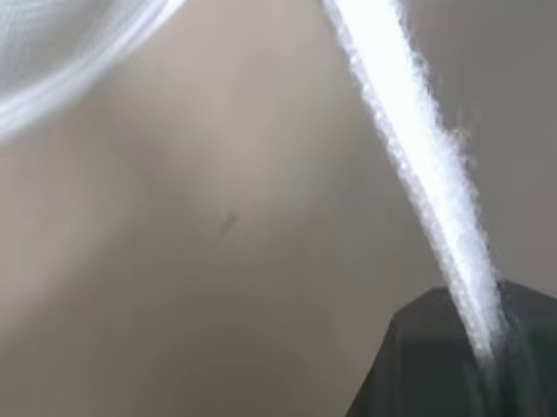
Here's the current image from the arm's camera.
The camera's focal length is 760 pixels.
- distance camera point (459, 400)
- Point (459, 400) lies at roughly 2.6 in from the camera.
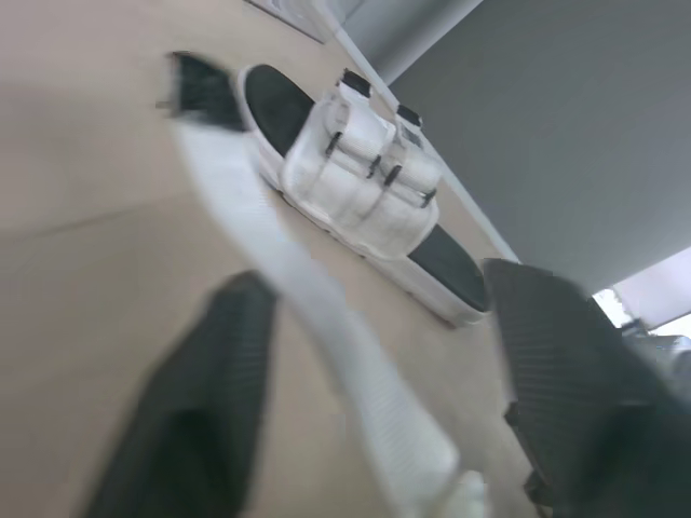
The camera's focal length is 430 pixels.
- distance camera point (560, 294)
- Point (560, 294) lies at roughly 3.2 in from the camera.
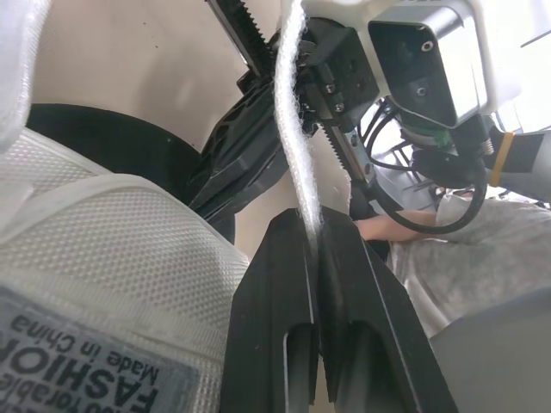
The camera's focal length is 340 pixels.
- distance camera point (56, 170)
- Point (56, 170) lies at roughly 3.4 in from the camera.
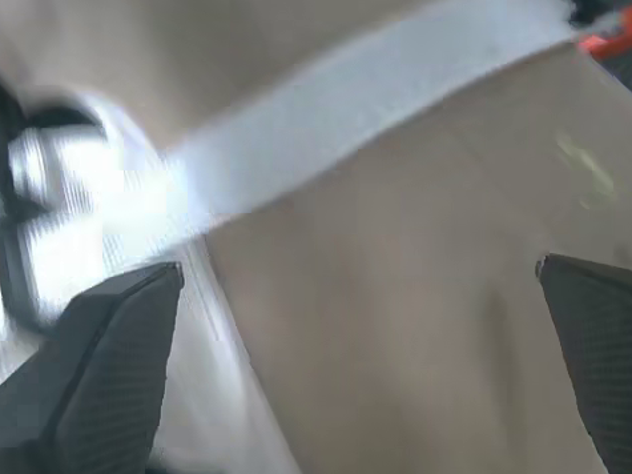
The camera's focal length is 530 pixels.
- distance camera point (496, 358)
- Point (496, 358) lies at roughly 4.5 in from the camera.
